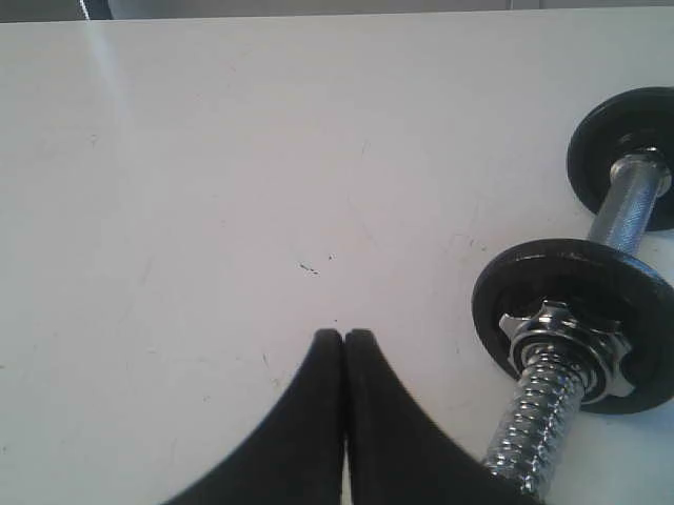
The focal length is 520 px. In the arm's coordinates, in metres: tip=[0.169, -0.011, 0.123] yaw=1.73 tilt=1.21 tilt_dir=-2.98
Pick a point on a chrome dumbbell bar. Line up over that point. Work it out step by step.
Chrome dumbbell bar: at (547, 415)
Going straight down, the gripper lands: below the image
Offset right in the image ≈ 0.074 m
Offset up in the image ≈ 0.028 m
Image right, in the arm's axes = (cos(yaw), sin(yaw)) = (cos(1.73), sin(1.73)) = (-0.159, 0.987)
Image up, in the arm's axes = (-sin(yaw), cos(yaw)) = (-0.987, -0.159)
Move = offset right * image right + offset up * image up = 0.074 * (-0.159, 0.987) + 0.028 * (-0.987, -0.159) = (-0.039, 0.069) m
Goal = tip + move = (0.169, -0.011) + (-0.039, 0.069) = (0.130, 0.058) m
Distance to move = sqrt((-0.039)^2 + 0.069^2) = 0.079 m
Already lined up (within 0.02 m)? 0.079 >= 0.02, so no
